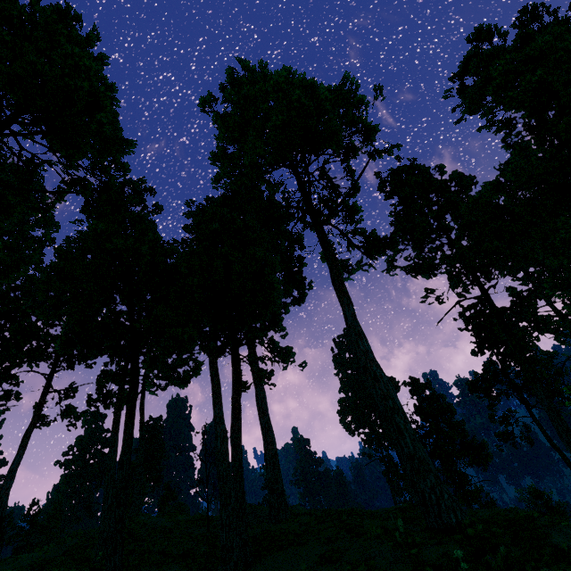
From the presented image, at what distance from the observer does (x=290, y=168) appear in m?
23.3

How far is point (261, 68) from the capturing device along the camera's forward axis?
2705cm

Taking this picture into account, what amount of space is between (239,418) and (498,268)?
97.2 ft

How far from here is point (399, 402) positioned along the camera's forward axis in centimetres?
1338

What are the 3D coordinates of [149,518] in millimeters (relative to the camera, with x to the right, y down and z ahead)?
(-13068, 22409, 27422)

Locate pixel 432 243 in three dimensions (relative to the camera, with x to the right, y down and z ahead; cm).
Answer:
(1438, -415, 2797)

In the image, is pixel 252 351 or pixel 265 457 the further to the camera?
pixel 252 351

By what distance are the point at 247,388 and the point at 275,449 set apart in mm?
11415

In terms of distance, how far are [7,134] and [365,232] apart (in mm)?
21163

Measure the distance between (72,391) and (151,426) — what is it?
42643 mm

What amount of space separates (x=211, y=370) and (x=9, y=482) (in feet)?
74.9

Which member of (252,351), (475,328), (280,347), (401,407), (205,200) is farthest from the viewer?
(475,328)

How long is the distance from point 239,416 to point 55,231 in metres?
57.3

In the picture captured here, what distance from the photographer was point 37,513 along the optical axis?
40.6 m

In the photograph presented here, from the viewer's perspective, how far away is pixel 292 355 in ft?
60.0

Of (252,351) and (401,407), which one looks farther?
(252,351)

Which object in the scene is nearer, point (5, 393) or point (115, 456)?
point (115, 456)

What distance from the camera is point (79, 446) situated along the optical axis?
7019 centimetres

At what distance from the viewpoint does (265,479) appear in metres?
73.4

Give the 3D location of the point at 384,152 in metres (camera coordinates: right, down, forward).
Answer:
(8.31, -11.14, 23.84)

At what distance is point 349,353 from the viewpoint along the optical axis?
2699 inches

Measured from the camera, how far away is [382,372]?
47.2 ft

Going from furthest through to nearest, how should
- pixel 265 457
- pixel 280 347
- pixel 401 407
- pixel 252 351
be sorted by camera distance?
pixel 252 351 → pixel 265 457 → pixel 280 347 → pixel 401 407
